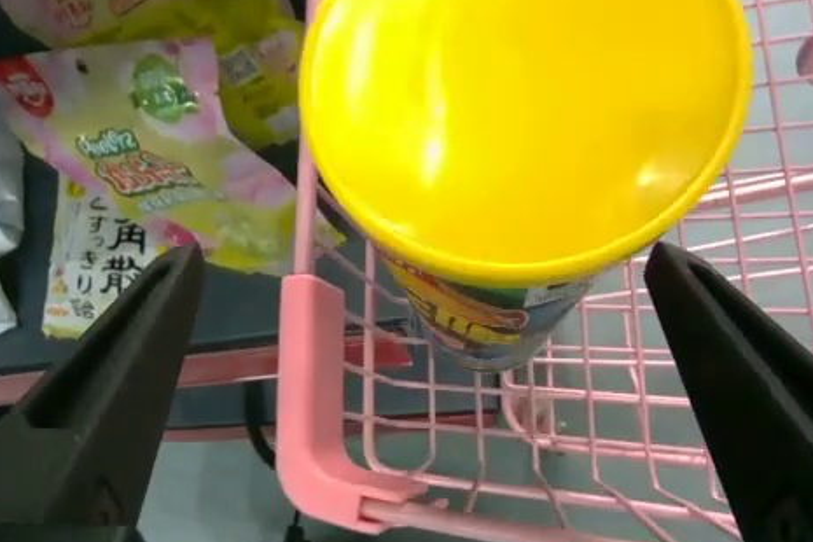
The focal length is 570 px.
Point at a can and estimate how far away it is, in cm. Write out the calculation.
Pixel: (521, 125)
Opposite edges: (319, 167), (722, 167)
Apparent size = 722 - 319 = 403 px
Physical size ≈ 5.8 cm
Depth = focal length · physical size / apparent size = 570 · 5.8 / 403 = 8.2 cm
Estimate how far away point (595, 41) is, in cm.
8.2
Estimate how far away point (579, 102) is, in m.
0.08
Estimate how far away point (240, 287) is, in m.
0.47
